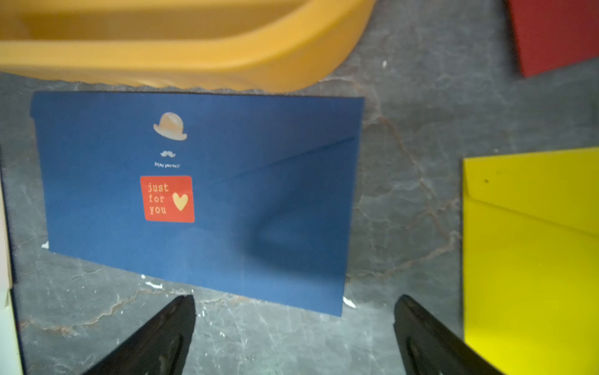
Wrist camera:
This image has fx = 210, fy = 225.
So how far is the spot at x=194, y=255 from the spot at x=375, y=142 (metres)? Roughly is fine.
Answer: Roughly 0.12m in a straight line.
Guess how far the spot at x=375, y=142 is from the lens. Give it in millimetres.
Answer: Its depth is about 104mm.
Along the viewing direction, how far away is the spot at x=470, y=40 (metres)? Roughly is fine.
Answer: Roughly 0.09m from the viewpoint.
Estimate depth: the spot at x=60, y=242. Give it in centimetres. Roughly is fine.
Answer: Approximately 16cm.
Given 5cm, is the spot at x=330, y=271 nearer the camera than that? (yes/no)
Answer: no
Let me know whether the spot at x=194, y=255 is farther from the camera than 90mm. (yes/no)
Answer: yes
